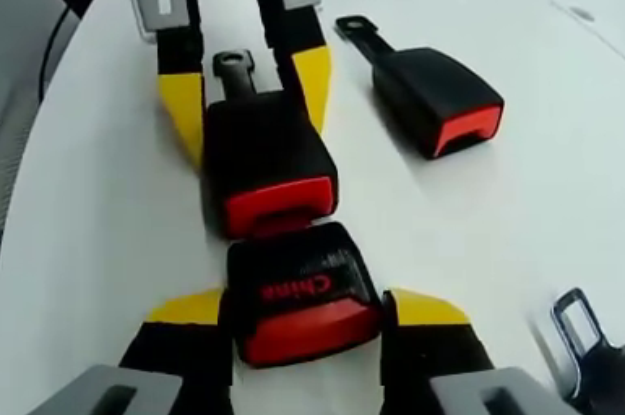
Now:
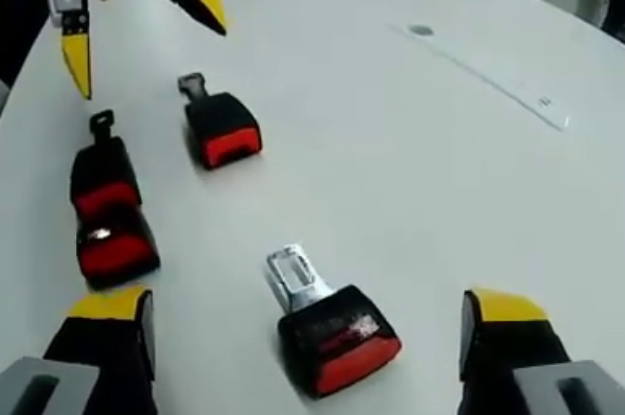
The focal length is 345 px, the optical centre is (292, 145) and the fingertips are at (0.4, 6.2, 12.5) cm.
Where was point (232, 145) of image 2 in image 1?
[470, 127]
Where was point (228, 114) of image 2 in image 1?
[461, 85]
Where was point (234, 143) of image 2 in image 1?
[473, 125]
